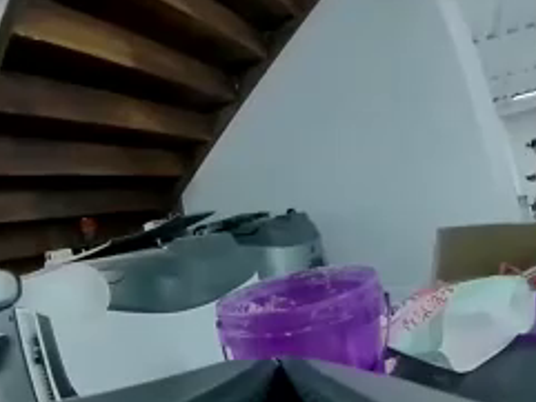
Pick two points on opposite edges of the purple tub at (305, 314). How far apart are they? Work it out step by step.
Real span ≈ 15.9 cm
Edges: (216, 309), (387, 320)
Span in pixels = √((387 − 216)² + (320 − 309)²) = 171 px
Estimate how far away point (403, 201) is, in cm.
154.2
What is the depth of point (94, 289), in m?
0.220
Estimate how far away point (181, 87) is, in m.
1.537
